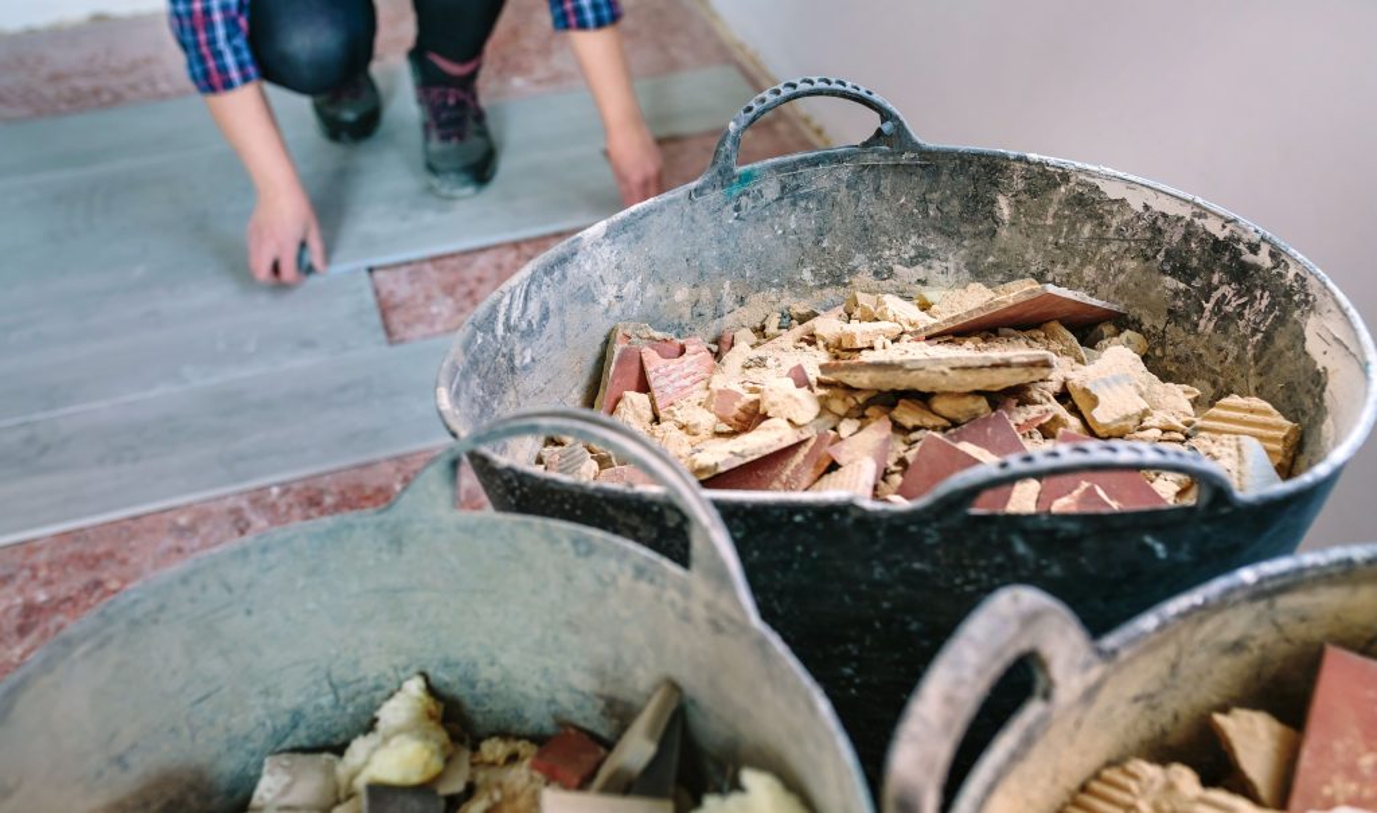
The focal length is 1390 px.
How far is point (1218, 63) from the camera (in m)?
0.926
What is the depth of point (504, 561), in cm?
65.8
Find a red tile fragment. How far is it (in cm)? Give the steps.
Pixel: (1106, 481)
Endpoints: (1045, 477), (1165, 500)
Size in the image = √((1165 - 1045)² + (500 - 477)²) = 122 px
Physical size ≈ 6.5 cm
Distance from the camera = focal length × physical size / size in the image = 1390 × 6.5 / 122 = 74.1 cm
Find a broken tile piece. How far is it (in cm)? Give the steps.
Pixel: (940, 368)
Endpoints: (819, 368), (1053, 366)
Size in the image = √((1053 - 819)² + (368 - 366)²) = 234 px
Physical size ≈ 13.0 cm
Distance from the camera = focal length × physical size / size in the image = 1390 × 13.0 / 234 = 77.2 cm
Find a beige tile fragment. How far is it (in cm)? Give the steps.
Pixel: (744, 448)
Endpoints: (689, 466), (808, 429)
Size in the image = √((808 - 689)² + (466 - 429)²) = 125 px
Physical size ≈ 7.0 cm
Distance from the camera = focal length × physical size / size in the image = 1390 × 7.0 / 125 = 77.8 cm
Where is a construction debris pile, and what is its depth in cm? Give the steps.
Pixel: (924, 401)
Endpoints: (599, 395), (1299, 428)
Size in the image = √((1299 - 599)² + (428 - 395)²) = 701 px
Physical size ≈ 41.2 cm
Distance from the camera = focal length × physical size / size in the image = 1390 × 41.2 / 701 = 81.7 cm
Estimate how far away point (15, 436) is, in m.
1.185
